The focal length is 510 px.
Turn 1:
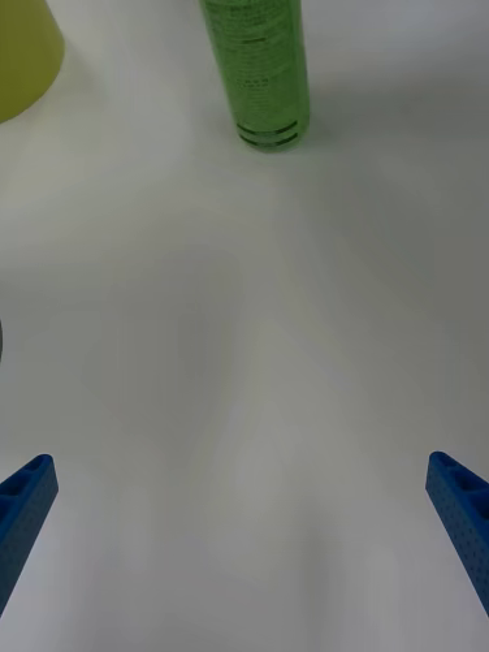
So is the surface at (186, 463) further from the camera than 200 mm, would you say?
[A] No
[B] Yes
B
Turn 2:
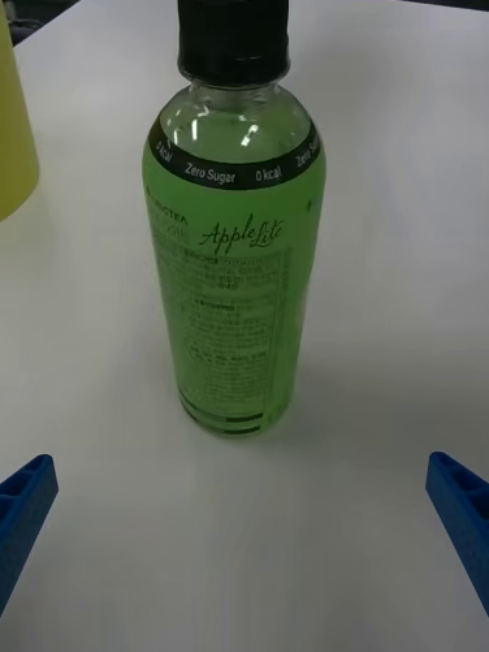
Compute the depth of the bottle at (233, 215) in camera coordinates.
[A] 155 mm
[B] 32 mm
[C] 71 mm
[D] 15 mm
A
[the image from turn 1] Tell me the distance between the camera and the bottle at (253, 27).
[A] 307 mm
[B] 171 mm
A
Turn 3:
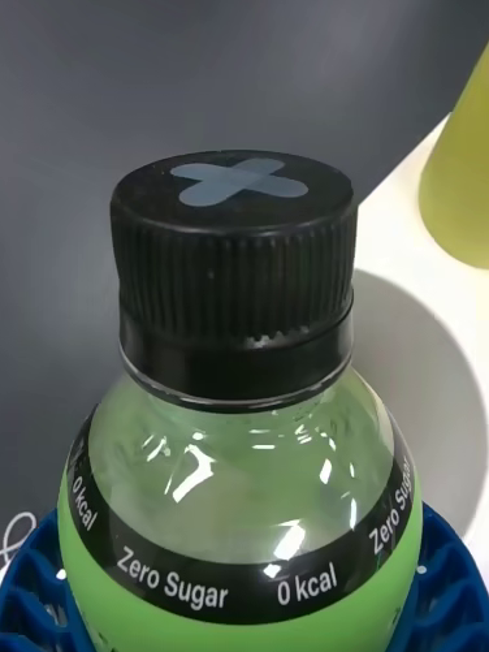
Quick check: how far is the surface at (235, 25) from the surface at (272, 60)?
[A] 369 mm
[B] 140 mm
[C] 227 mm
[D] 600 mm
B
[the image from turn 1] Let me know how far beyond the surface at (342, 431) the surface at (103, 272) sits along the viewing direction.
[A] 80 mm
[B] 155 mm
A
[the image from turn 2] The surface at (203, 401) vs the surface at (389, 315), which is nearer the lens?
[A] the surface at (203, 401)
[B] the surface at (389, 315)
A
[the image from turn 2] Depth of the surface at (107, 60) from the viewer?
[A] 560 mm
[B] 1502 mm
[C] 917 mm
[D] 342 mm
A
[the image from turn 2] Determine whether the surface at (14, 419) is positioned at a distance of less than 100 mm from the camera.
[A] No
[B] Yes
A
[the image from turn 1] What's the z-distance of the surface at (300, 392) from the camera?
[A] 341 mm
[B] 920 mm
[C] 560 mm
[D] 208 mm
A
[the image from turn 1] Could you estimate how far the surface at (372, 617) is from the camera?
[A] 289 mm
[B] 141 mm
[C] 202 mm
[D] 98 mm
A
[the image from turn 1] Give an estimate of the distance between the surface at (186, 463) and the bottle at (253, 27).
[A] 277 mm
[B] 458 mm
A
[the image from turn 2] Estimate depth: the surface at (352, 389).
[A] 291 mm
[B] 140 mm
A
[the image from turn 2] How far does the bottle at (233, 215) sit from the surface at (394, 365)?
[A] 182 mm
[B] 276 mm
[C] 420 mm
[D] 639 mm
A
